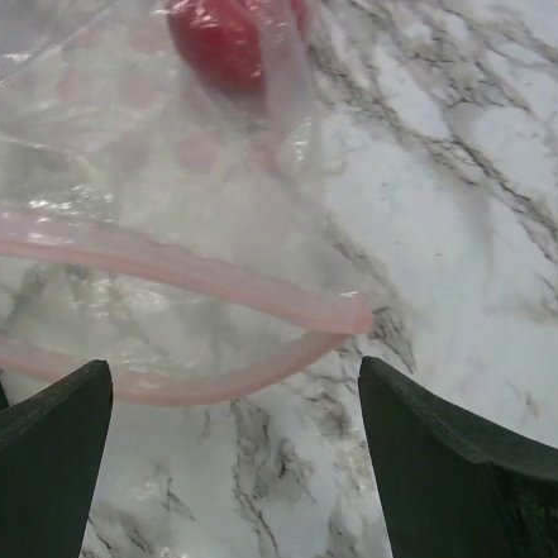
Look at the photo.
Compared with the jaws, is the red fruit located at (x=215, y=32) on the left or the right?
Confirmed: left.
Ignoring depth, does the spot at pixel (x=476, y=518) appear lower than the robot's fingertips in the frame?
Yes.
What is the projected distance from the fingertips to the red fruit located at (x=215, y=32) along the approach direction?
It's 7.4 in.
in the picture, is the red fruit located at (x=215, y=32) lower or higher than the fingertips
In the picture, the red fruit located at (x=215, y=32) appears higher than the fingertips.
